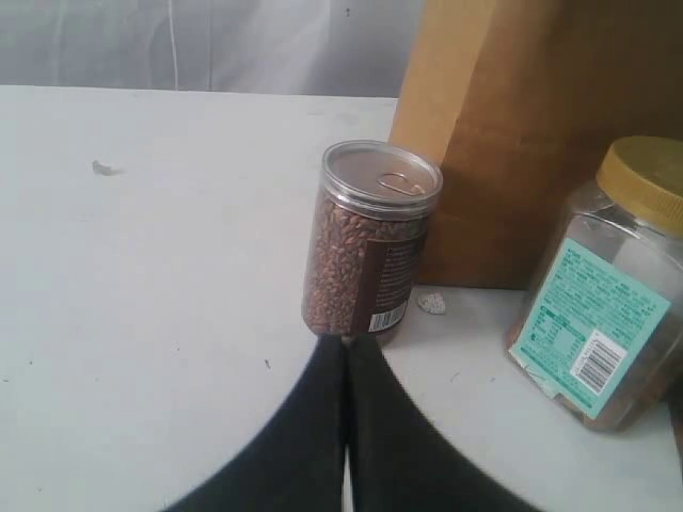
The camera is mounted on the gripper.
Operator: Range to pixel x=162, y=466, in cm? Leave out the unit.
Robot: 25.1
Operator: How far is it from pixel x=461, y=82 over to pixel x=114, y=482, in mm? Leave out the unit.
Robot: 277
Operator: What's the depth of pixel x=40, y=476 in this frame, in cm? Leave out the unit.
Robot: 23.8
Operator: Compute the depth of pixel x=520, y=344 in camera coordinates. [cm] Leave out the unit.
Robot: 32.8
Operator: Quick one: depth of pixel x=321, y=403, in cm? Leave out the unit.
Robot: 8.6
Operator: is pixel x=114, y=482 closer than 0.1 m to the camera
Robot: Nope.
